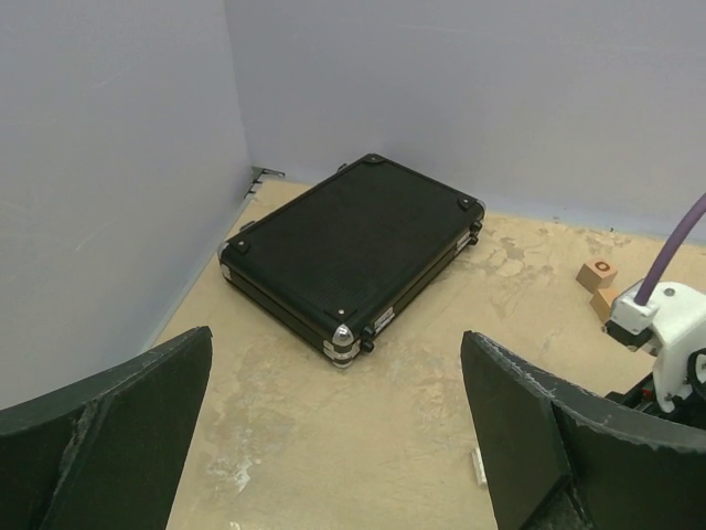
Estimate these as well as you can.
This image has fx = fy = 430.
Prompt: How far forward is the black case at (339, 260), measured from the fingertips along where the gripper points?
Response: about 25 cm

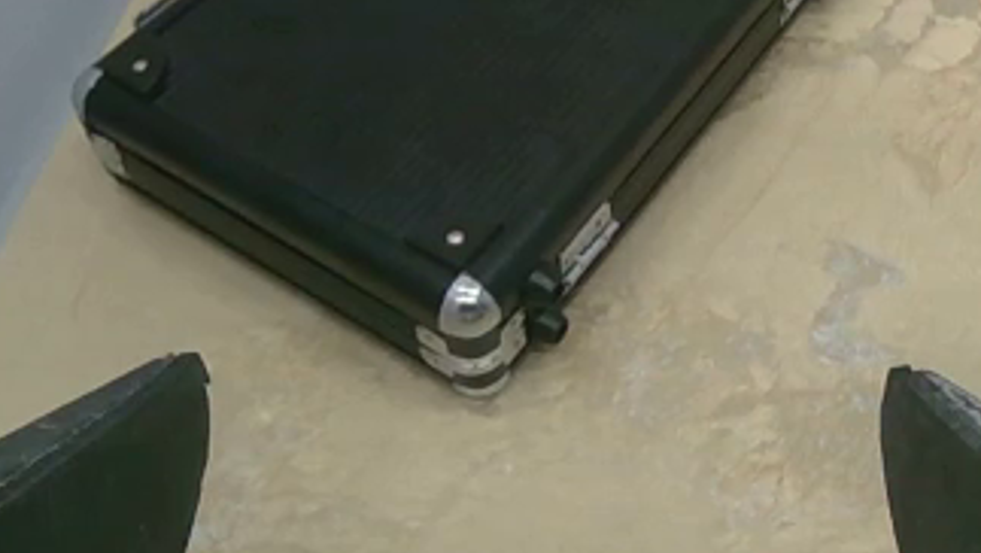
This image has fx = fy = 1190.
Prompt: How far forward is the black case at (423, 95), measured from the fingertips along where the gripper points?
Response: about 25 cm

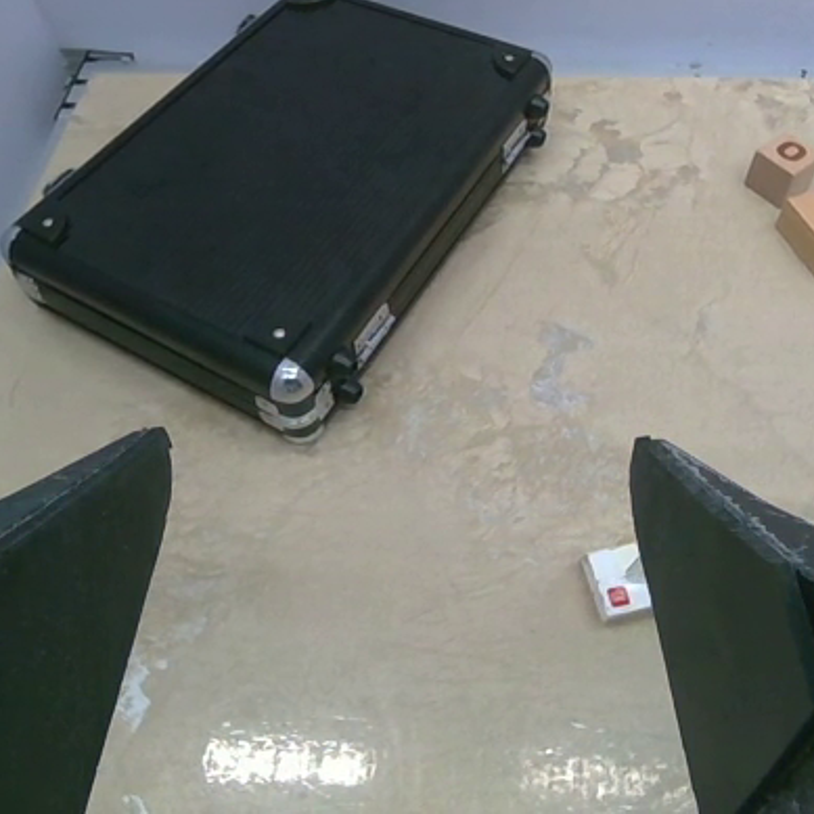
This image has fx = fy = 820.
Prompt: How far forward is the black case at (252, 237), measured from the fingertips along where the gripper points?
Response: about 24 cm

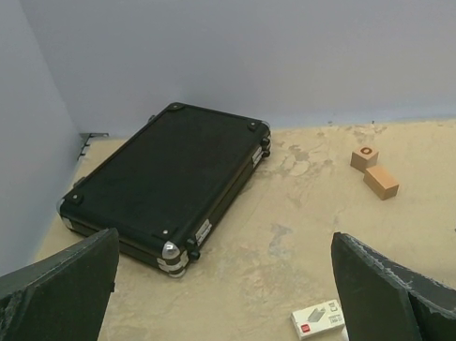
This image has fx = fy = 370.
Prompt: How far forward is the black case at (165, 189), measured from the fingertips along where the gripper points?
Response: about 25 cm

